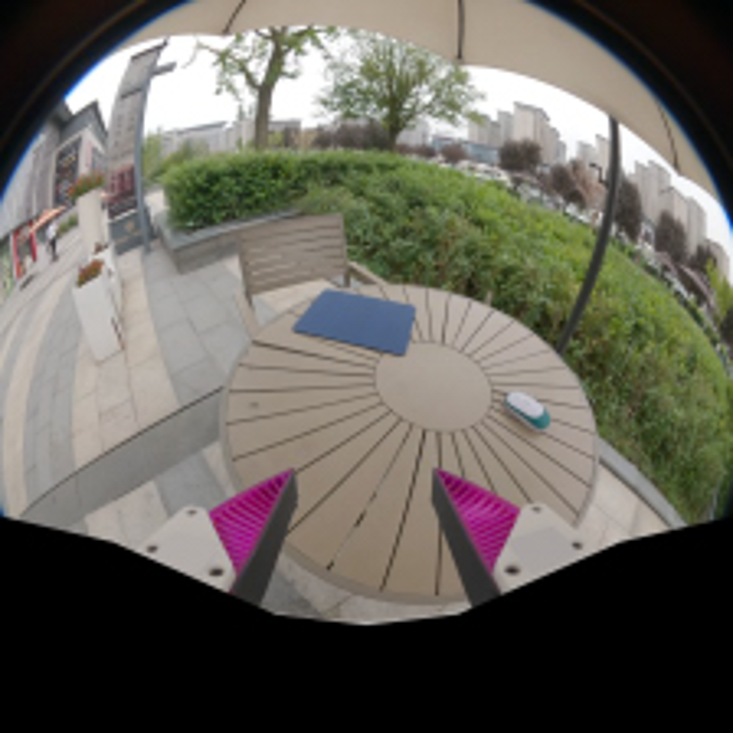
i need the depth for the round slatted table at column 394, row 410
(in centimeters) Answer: 48 centimeters
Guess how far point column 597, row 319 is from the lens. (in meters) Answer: 1.29 meters
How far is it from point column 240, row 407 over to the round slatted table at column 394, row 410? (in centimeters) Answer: 26 centimeters
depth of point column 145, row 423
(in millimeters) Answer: 1153 millimeters
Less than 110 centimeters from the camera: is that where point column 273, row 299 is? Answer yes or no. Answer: no
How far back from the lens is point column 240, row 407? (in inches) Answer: 18 inches
